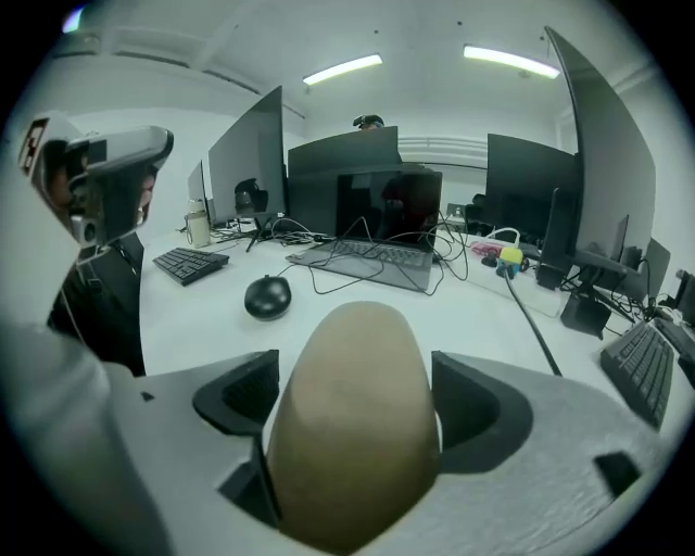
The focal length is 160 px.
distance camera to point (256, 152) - 15.2 in.
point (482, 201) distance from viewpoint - 66.0 in.
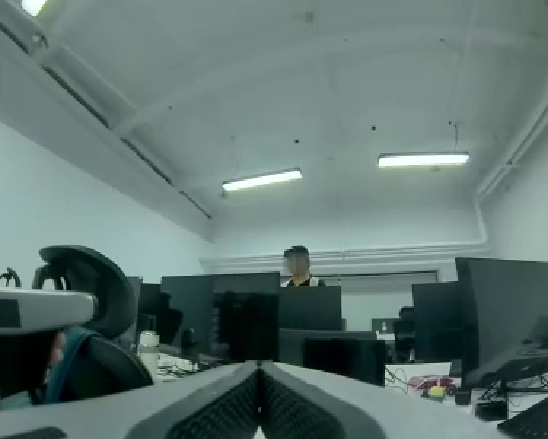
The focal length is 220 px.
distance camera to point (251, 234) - 178.5 in.
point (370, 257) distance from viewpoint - 133.0 in.
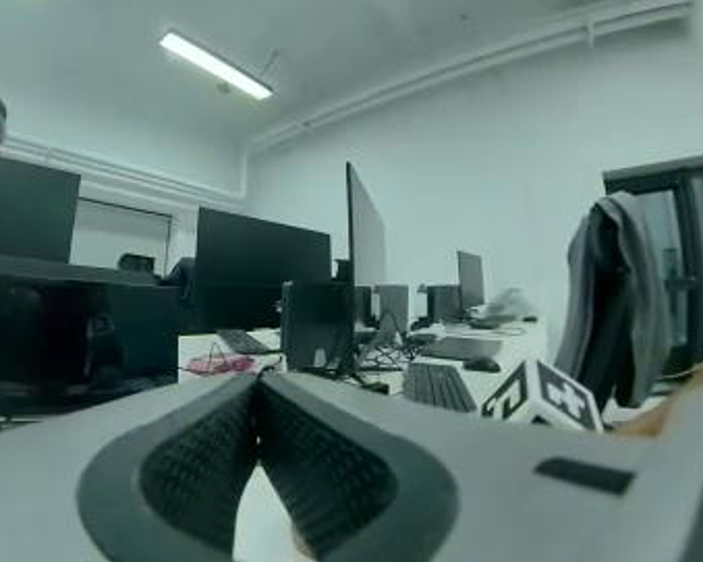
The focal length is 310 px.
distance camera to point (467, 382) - 35.6 in.
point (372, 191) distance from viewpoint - 120.0 in.
